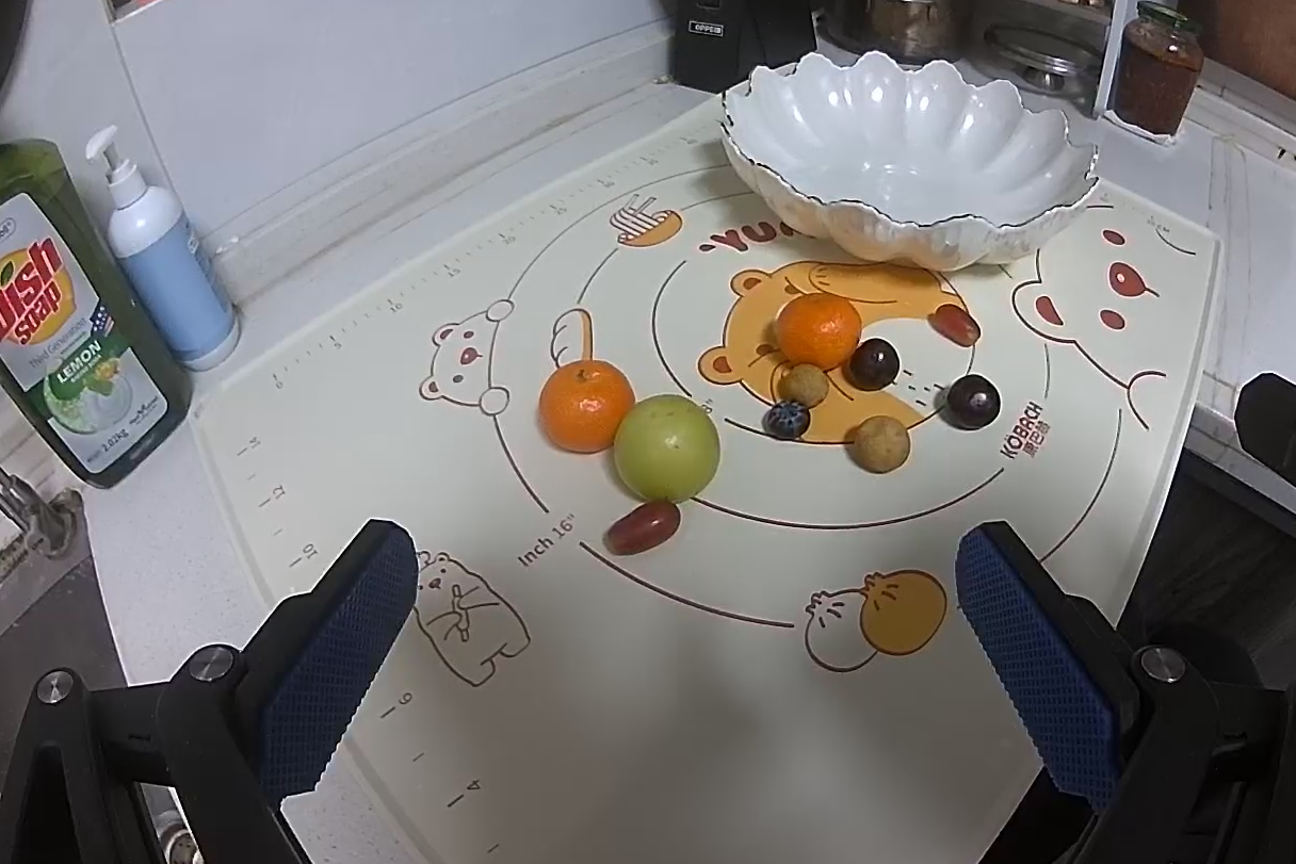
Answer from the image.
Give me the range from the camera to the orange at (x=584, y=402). 30.8 cm
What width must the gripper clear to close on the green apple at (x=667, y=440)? 4.7 cm
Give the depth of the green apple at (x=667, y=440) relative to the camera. 28.3 cm
